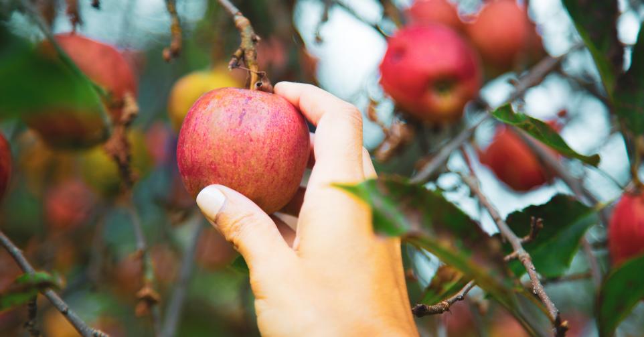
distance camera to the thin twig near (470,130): 0.686 meters.
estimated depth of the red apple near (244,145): 0.508 meters.
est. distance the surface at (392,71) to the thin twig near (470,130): 0.137 meters.
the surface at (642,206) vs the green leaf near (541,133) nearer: The green leaf near (541,133).
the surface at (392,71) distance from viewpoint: 0.802 meters.
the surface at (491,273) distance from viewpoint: 0.416 meters.
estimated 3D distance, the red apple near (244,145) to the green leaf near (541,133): 0.166 meters.
